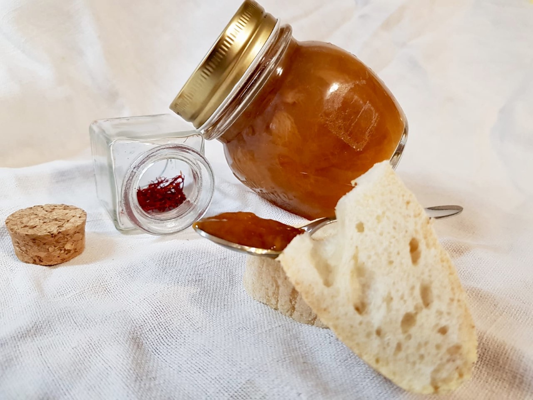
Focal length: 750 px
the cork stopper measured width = 1.3 in
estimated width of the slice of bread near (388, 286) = 2.0 in
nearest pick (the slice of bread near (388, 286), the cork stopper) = The slice of bread
